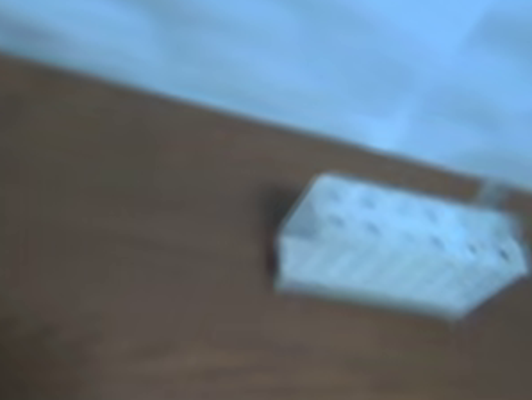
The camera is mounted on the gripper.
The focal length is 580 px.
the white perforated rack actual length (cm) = 20
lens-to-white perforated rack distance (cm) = 45
